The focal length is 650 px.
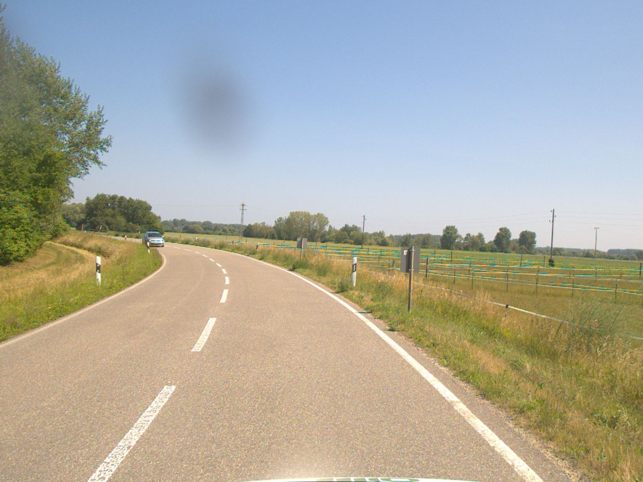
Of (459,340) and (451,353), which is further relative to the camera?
(459,340)

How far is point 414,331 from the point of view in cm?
1033

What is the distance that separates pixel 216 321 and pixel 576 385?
6.93 metres

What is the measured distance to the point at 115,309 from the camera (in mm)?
14161

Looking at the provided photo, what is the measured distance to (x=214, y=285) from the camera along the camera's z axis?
67.0 feet

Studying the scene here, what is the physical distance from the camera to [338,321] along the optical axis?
12.0 meters

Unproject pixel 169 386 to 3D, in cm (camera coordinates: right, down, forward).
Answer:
(-159, 145, 685)

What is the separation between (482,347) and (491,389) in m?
2.70

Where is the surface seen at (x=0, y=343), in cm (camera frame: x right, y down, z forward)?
(-487, 148, 996)

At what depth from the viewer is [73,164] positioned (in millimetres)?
44839

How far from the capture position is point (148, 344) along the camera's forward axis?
9484 mm

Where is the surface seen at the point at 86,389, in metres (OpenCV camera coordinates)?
(-2.40, 1.45, 6.69)

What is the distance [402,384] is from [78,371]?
3729 millimetres

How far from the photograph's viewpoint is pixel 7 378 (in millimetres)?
7332

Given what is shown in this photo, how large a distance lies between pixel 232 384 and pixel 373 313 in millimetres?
6696

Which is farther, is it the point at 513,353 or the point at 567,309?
the point at 567,309

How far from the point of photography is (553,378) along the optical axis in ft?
24.0

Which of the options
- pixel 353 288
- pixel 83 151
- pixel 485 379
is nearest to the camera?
pixel 485 379

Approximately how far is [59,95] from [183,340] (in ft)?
144

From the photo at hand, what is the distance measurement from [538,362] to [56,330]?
7.79 m

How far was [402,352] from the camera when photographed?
8.83 metres

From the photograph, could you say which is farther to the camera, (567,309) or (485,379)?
(567,309)

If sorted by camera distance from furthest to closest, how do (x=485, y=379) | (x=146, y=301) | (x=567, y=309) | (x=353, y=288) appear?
(x=353, y=288)
(x=146, y=301)
(x=567, y=309)
(x=485, y=379)
